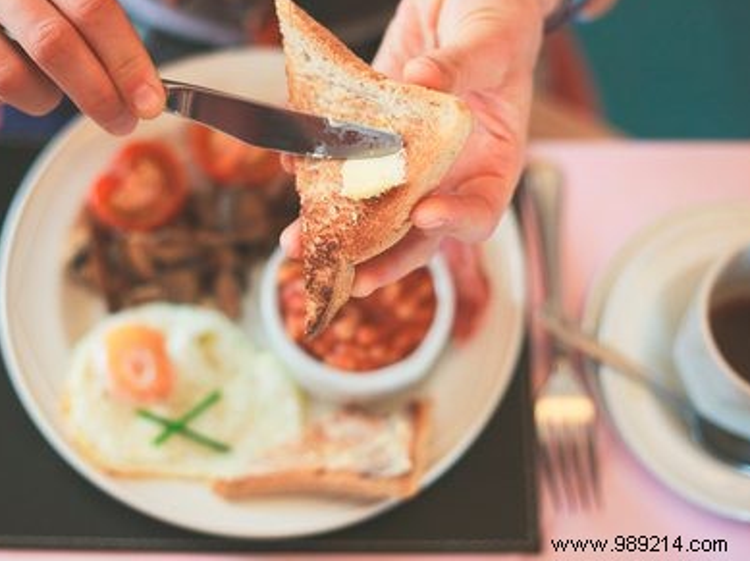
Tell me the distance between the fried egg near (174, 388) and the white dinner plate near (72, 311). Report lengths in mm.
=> 69 millimeters
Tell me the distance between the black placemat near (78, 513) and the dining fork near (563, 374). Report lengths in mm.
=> 248 millimeters
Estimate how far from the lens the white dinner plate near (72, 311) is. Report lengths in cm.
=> 74.7 centimeters
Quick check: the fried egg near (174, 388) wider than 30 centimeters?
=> no
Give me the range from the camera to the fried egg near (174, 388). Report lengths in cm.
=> 72.8 centimeters
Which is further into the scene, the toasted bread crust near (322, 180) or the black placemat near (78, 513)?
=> the black placemat
